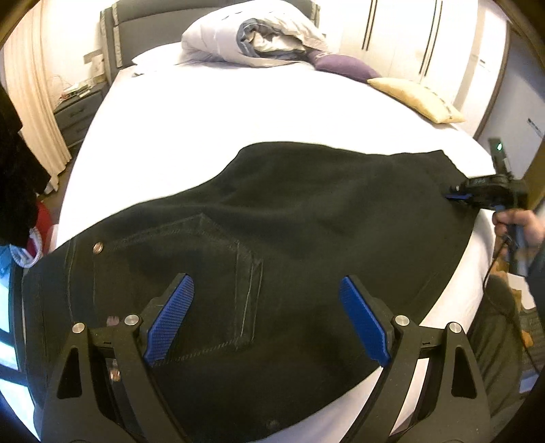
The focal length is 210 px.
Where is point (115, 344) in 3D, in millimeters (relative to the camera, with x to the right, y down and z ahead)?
(-54, 43, 51)

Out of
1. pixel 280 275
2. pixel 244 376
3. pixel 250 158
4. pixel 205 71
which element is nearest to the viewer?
pixel 244 376

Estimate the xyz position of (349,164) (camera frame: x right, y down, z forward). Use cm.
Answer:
(10.7, -7.5, 25.1)

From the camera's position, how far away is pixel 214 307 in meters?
0.143

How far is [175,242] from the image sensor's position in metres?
0.168

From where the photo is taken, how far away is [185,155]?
29.8cm

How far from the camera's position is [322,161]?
245 mm

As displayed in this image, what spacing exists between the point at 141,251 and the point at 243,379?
0.429ft

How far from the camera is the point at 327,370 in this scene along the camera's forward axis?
0.115 m

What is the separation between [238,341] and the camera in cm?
12.8

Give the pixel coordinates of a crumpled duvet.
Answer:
(251, 30)

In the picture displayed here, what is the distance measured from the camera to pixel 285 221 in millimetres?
186

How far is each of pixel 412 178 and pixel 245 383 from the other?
324 millimetres

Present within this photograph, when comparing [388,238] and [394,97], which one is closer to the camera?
[388,238]

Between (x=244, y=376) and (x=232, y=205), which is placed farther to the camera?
(x=232, y=205)

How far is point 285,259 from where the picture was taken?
0.555ft

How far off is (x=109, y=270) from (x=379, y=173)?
0.322 metres

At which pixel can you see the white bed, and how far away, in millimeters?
(221, 112), 414 millimeters

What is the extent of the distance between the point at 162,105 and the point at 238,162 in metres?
0.423

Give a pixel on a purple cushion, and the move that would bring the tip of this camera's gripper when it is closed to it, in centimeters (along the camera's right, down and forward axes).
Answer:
(347,66), offset (44.4, -89.1, 72.9)

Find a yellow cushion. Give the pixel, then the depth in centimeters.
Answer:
[415,98], 64.0 centimeters

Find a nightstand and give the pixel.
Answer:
(78,109)
